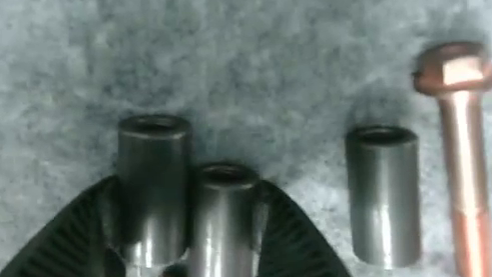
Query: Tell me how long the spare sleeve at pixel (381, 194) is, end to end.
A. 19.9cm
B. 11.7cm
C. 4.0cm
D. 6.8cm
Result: C
